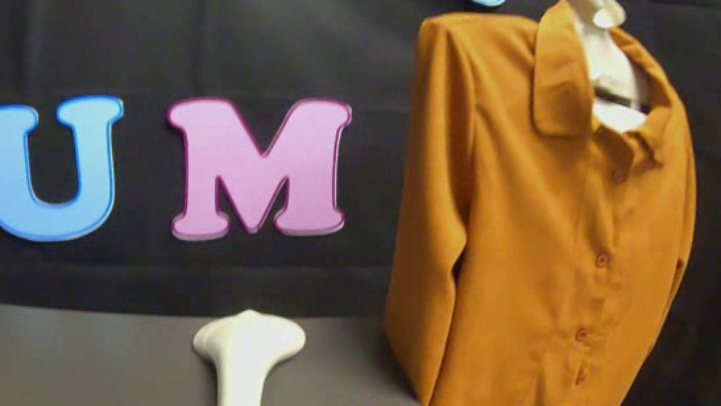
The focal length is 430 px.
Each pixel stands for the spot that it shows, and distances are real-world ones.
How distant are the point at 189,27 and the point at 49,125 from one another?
33.8 centimetres

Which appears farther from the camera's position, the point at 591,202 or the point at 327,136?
the point at 327,136

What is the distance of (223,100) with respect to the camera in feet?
2.493

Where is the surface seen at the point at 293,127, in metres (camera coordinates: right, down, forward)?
(-0.125, -0.170, 0.823)

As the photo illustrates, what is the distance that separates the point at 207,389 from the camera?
363 millimetres

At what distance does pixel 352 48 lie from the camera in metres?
0.833

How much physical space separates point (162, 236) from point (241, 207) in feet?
0.565

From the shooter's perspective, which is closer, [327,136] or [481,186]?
[481,186]

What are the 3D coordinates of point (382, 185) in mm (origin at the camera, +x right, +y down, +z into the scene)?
(49, -44, 925)

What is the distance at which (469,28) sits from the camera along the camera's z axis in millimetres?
351

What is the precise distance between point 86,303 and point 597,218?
90.8 centimetres

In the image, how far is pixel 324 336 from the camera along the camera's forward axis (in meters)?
0.490

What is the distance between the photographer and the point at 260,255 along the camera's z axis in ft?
2.841

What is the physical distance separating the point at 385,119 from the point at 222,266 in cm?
49.1

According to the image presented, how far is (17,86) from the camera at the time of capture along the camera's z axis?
0.583m

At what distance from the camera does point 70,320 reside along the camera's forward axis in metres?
0.440

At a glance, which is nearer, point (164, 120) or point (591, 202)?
point (591, 202)

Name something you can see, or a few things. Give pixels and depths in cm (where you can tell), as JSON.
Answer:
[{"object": "rust-orange button-front shirt", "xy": [542, 235], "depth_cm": 38.6}, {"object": "white hanger", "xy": [608, 56]}, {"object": "grey flat bench", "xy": [48, 380], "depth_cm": 31.9}]
